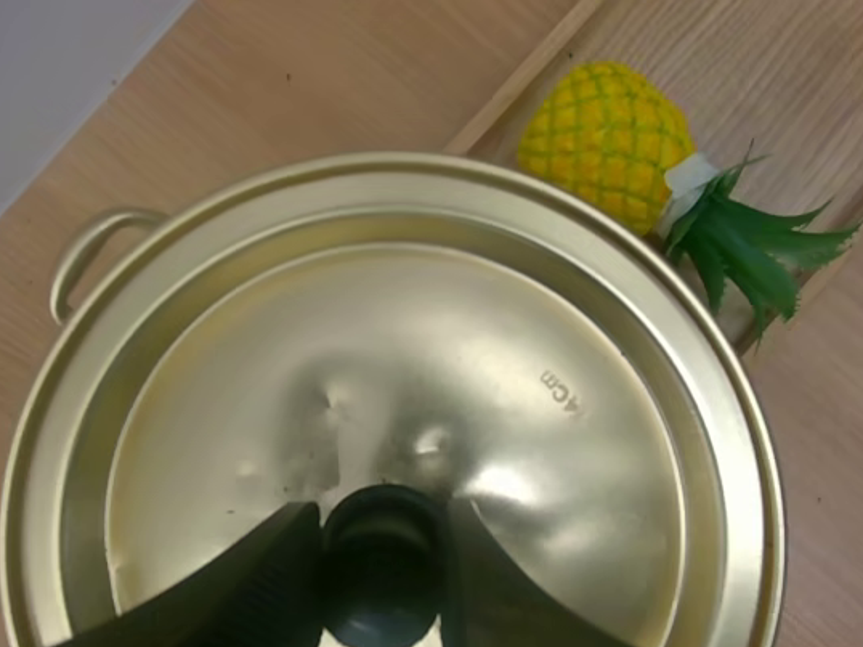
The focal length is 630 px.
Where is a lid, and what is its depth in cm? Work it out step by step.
Pixel: (438, 326)
Edge pixels: (36, 386), (773, 455)
Apparent span = √((773 - 36)² + (455 - 386)²) = 740 px
Actual span ≈ 16.2 cm
Distance from the camera = focal length · actual span / apparent span = 630 · 16.2 / 740 = 13.8 cm
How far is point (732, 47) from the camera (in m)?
0.28
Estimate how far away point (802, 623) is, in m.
0.28
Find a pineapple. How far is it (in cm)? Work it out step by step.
Pixel: (607, 137)
Edge pixels: (546, 101), (790, 273)
Apparent span = √((790 - 546)² + (273 - 101)²) = 299 px
Actual span ≈ 11.1 cm
Distance from the camera = focal length · actual span / apparent span = 630 · 11.1 / 299 = 23.4 cm
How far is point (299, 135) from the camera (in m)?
0.29
